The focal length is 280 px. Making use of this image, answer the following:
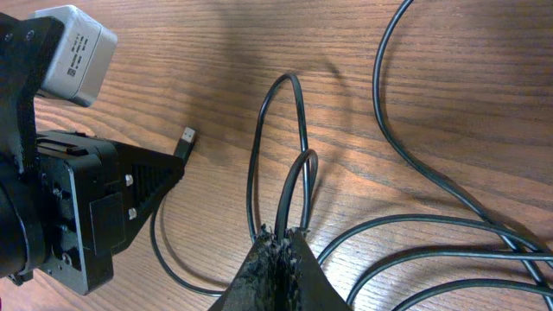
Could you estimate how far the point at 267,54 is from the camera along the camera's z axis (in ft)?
0.838

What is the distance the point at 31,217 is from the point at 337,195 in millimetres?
177

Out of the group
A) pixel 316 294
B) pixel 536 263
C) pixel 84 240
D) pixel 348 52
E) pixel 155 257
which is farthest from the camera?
pixel 155 257

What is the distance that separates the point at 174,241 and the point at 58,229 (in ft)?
0.470

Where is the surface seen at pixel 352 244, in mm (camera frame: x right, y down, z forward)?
(57, 65, 201)

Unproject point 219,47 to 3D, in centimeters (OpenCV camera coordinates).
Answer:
(-5.4, -10.6, 27.9)

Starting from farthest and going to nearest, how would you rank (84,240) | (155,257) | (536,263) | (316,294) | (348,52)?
(155,257), (348,52), (536,263), (84,240), (316,294)

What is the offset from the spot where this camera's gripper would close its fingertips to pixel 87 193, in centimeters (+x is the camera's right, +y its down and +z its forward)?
(-8.0, -1.8, 2.5)

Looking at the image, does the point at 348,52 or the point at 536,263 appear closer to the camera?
the point at 536,263

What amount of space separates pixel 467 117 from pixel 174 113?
0.254m

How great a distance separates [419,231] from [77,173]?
0.198 meters

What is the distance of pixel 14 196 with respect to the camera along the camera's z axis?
0.382 ft

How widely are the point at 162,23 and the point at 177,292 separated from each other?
0.930ft

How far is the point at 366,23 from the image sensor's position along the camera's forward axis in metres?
0.224

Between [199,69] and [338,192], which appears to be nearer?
[338,192]

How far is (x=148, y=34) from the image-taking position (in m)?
0.324

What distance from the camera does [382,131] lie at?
0.668ft

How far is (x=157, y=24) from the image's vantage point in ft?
1.049

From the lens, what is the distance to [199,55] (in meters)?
0.287

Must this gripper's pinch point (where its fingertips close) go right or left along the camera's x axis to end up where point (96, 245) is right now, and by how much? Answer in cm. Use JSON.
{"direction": "left", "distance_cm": 8.0}

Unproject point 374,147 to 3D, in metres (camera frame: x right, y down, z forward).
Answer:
(0.074, -0.005, 0.206)

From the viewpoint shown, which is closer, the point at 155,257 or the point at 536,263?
the point at 536,263

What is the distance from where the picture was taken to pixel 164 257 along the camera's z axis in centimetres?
26.3

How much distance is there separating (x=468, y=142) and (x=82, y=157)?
223mm

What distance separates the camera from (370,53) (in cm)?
21.9

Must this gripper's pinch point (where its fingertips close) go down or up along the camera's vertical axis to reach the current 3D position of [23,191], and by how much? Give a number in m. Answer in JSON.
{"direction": "up", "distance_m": 0.019}

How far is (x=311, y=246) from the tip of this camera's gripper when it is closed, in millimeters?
126
